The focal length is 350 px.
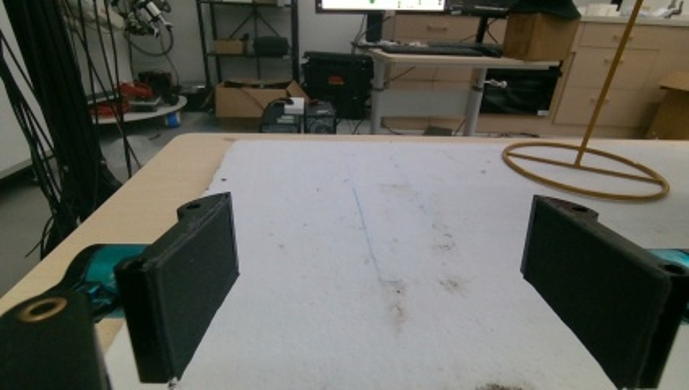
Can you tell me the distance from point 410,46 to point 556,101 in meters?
1.637

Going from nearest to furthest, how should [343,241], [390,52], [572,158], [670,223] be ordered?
[343,241] < [670,223] < [572,158] < [390,52]

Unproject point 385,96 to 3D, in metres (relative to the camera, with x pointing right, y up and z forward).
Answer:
(0.213, 0.511, 1.831)

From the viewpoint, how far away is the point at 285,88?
257.8 centimetres

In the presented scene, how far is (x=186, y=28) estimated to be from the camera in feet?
9.152

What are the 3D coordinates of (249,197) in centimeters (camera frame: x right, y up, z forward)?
(-8.7, -0.2, 32.3)

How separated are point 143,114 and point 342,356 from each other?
8.682 ft

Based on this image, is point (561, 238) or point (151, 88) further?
point (151, 88)

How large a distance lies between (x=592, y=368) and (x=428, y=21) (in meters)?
2.525

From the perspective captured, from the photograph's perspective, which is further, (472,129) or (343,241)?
(472,129)

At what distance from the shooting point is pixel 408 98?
1.871 metres

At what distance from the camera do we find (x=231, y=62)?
296.2 centimetres

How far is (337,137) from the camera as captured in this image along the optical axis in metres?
0.495

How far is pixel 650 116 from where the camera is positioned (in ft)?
8.553

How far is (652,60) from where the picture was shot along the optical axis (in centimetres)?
243.6

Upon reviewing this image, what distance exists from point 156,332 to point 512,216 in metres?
0.308

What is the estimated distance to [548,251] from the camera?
88 mm

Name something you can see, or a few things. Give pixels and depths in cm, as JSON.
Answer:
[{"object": "thin upright rod", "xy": [592, 122], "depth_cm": 38.9}]
